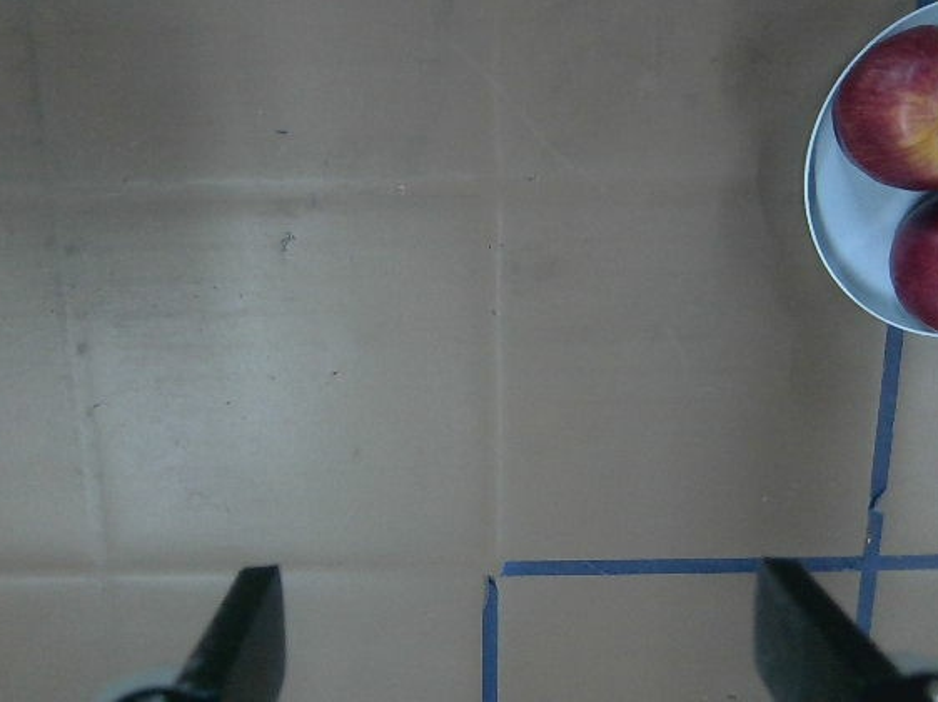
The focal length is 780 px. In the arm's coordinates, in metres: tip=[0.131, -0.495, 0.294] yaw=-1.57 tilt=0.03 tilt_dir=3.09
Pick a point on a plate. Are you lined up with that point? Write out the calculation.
Plate: pixel (847, 219)
Spot straight below the gripper: (482, 333)
Offset right in the picture ≈ 0.204 m
Offset up in the picture ≈ 0.061 m
Picture right, in the arm's axes = (cos(yaw), sin(yaw)) = (cos(-1.57), sin(-1.57)) = (0.001, -1.000)
Picture up, in the arm's axes = (-sin(yaw), cos(yaw)) = (1.000, 0.001)
Move = offset right × picture right + offset up × picture up = 0.204 × (0.001, -1.000) + 0.061 × (1.000, 0.001) = (0.061, -0.204) m
New position = tip + move = (0.131, -0.495) + (0.061, -0.204) = (0.192, -0.699) m
Length of the move = √(0.061² + (-0.204)²) = 0.213 m
Lined up (within 0.02 m)? 0.213 ≥ 0.02, so no
